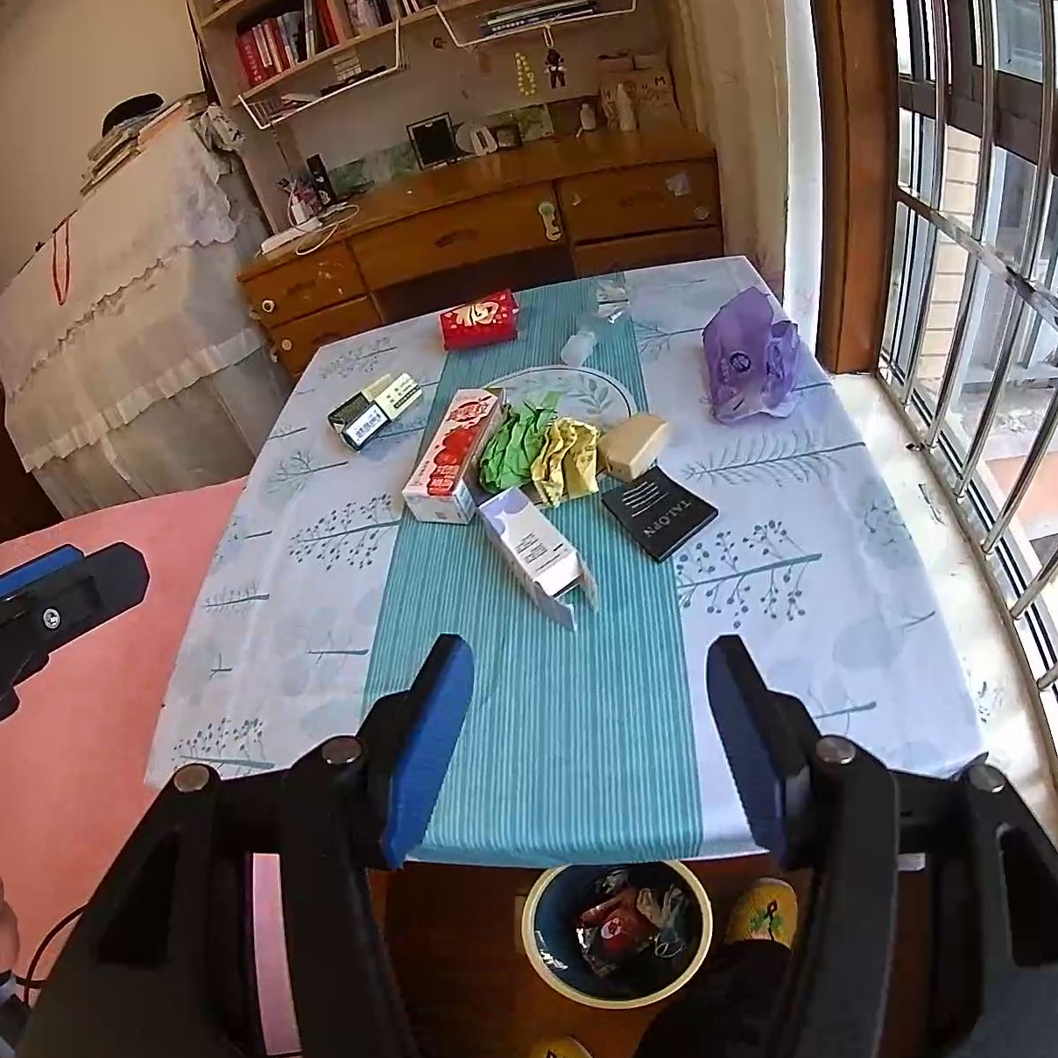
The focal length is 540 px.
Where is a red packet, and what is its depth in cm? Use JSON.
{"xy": [486, 321], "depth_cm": 61.2}
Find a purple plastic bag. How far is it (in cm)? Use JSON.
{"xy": [749, 349], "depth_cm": 48.0}
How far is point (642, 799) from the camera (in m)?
0.274
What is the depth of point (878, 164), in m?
0.673
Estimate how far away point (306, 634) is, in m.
0.393
